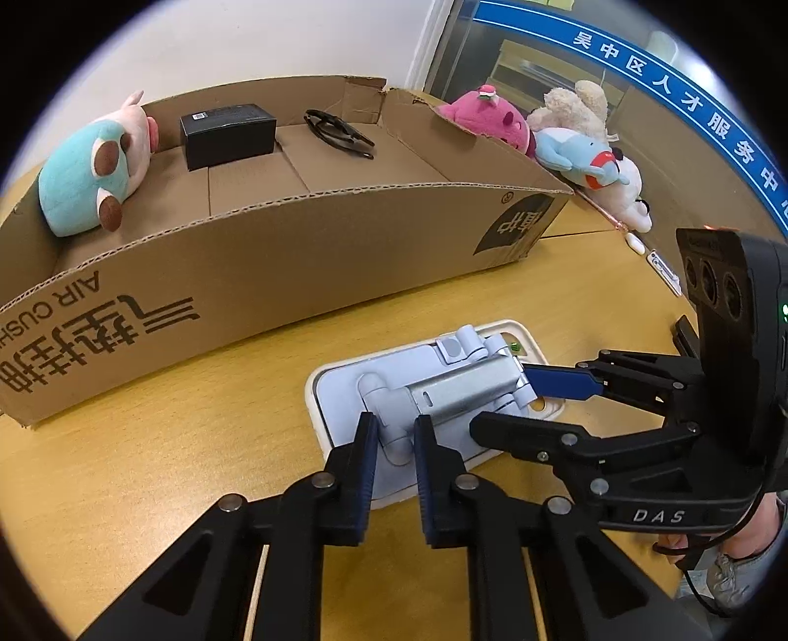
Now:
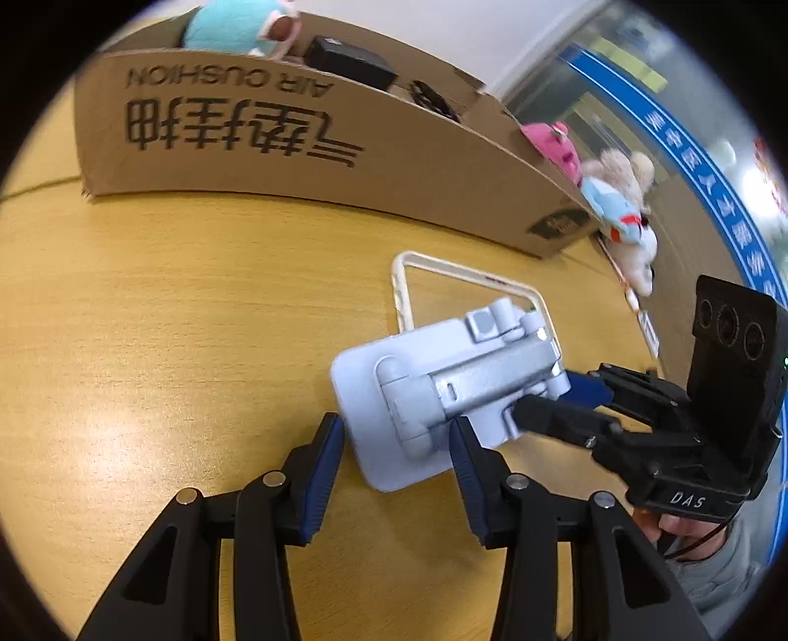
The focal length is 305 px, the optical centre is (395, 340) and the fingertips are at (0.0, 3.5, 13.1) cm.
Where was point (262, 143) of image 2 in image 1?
[102, 347]
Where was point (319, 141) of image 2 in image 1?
[144, 318]
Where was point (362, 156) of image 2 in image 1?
[197, 303]
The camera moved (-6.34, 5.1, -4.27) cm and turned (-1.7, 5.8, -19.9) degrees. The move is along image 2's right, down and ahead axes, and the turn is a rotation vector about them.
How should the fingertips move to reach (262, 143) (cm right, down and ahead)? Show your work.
Same point in image 1: (102, 347)
Lens distortion: too large to triangulate
Depth by eye ~ 11.4 cm
Right of the camera ~ -6.4 cm
Down from the camera ~ -9.5 cm
From the fingertips = (right, down, depth) - fingertips = (-6.4, -9.5, 11.4) - (0.0, 3.5, 13.1) = (-6.4, -13.0, -1.7) cm
Between the fingers? no
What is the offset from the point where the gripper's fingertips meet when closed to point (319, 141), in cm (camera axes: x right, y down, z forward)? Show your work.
Same point in image 1: (144, 318)
Lens distortion: too large to triangulate
Depth by eye ~ 12.3 cm
Right of the camera ~ -3.7 cm
Down from the camera ~ -9.8 cm
From the fingertips = (right, down, depth) - fingertips = (-3.7, -9.8, 12.3) - (0.0, 3.5, 13.1) = (-3.7, -13.3, -0.8) cm
Between the fingers? no
